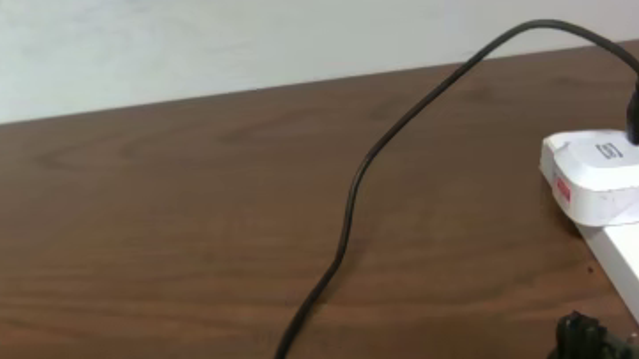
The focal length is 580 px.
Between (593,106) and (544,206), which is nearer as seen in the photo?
(544,206)

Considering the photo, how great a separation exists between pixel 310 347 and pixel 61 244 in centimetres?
22.9

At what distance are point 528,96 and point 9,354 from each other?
45.3 centimetres

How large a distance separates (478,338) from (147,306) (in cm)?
19.7

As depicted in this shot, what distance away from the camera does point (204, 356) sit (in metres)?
0.317

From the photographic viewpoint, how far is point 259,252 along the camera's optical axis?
38.9 centimetres

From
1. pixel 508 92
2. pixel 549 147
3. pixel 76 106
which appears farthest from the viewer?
pixel 76 106

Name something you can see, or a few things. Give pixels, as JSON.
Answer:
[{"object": "cable", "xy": [346, 236]}]

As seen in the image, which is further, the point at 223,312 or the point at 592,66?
the point at 592,66

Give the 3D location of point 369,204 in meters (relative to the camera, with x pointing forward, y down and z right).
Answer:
(0.418, 0.018, 0.034)

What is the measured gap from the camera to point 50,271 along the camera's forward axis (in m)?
0.400

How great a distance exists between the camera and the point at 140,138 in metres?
0.562

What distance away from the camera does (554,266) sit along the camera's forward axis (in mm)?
345

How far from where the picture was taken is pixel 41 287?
38.6 cm

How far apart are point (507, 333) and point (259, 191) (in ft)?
0.703

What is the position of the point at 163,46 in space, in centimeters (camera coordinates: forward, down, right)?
(60.2, -14.3, -16.8)

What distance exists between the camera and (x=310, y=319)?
33.2 cm

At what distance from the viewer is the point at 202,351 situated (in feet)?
1.053
